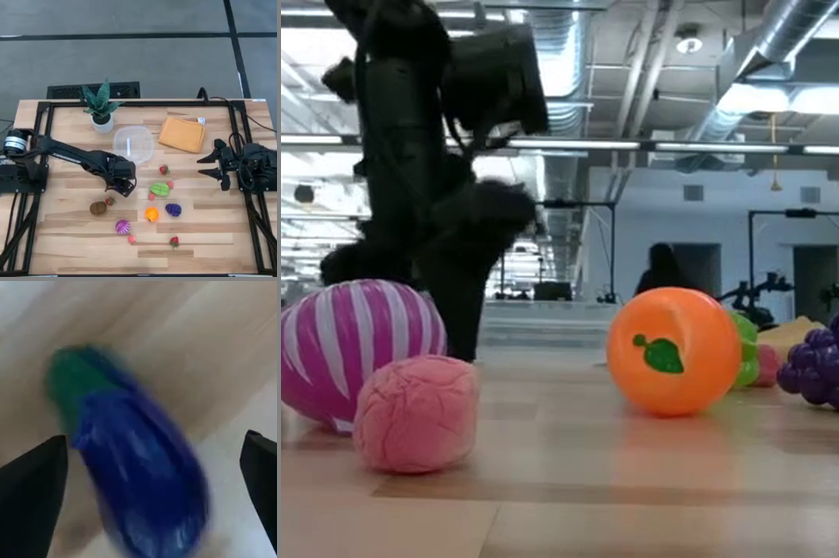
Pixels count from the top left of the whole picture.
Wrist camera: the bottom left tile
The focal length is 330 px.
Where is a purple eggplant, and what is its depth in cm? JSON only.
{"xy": [134, 464], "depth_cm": 9.0}
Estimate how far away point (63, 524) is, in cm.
12.2
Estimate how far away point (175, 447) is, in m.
0.094
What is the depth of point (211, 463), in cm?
12.4
